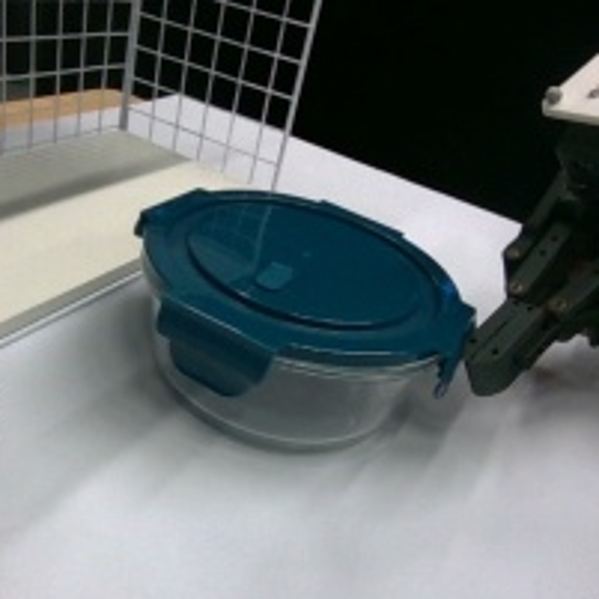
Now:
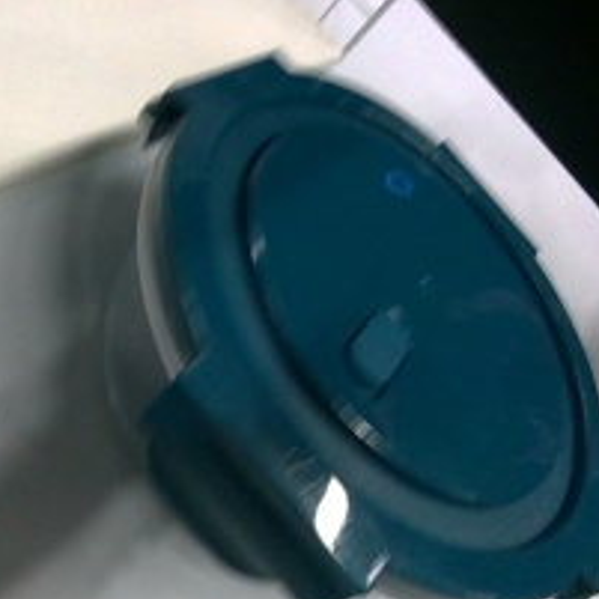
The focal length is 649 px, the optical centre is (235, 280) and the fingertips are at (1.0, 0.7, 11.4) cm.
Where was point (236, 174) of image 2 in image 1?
[183, 237]
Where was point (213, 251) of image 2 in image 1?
[177, 262]
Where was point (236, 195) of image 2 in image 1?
[184, 243]
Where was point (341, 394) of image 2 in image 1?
[257, 295]
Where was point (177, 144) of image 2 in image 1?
[149, 232]
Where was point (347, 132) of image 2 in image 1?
[243, 207]
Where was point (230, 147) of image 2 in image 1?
[178, 228]
